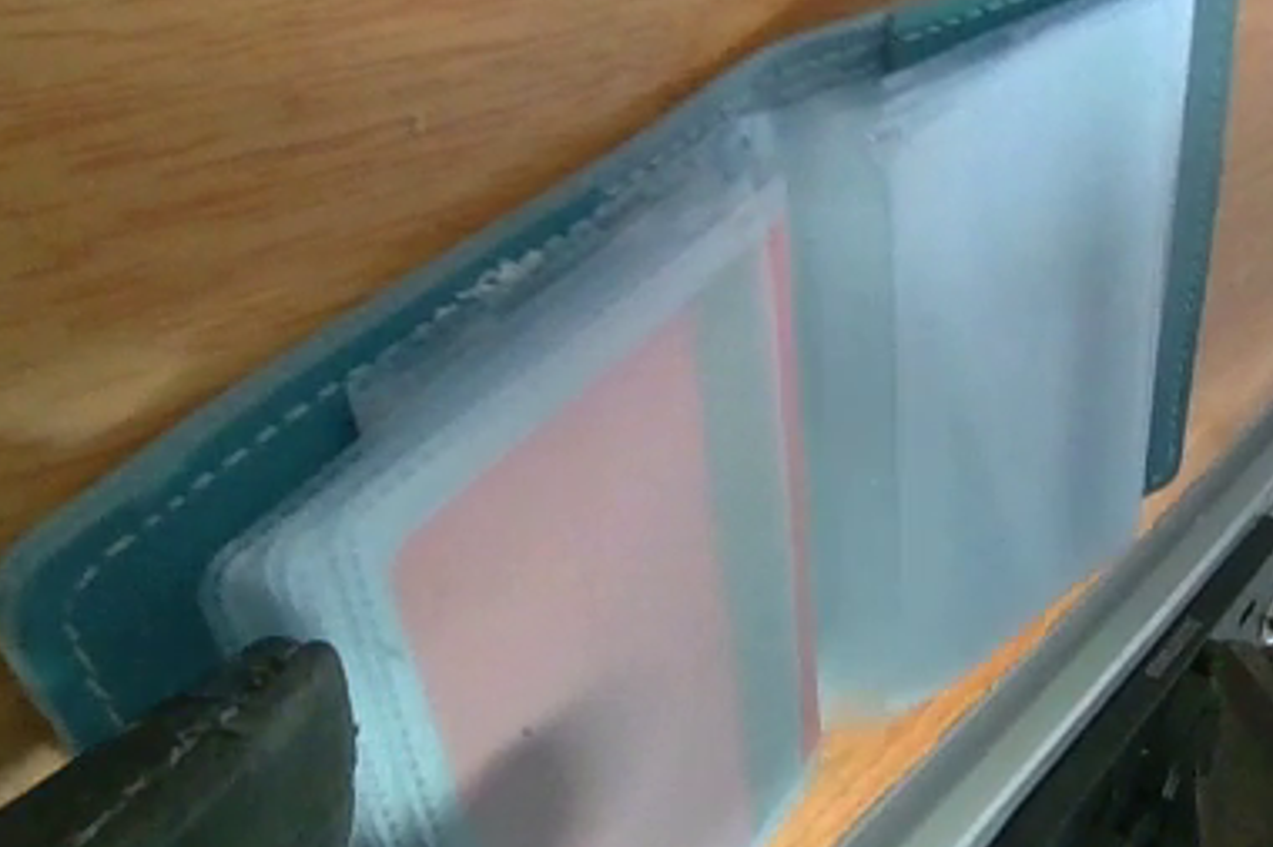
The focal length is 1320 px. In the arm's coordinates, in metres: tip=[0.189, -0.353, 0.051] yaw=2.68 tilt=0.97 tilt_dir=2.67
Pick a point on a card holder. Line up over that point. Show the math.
Card holder: pixel (849, 336)
Spot straight below the gripper: (520, 577)
Error right in the image ≈ 0.050 m
Error up in the image ≈ 0.000 m
Image right, in the arm's axes = (cos(yaw), sin(yaw)) = (cos(2.68), sin(2.68)) = (-0.895, 0.445)
Image up, in the arm's axes = (-sin(yaw), cos(yaw)) = (-0.445, -0.895)
Move = error right * image right + error up * image up = 0.050 * (-0.895, 0.445) + 0.000 * (-0.445, -0.895) = (-0.045, 0.022) m
Goal = tip + move = (0.189, -0.353) + (-0.045, 0.022) = (0.144, -0.331) m
Distance to move = sqrt((-0.045)^2 + 0.022^2) = 0.050 m
Lined up to begin with (within 0.02 m)? 0.050 >= 0.02, so no
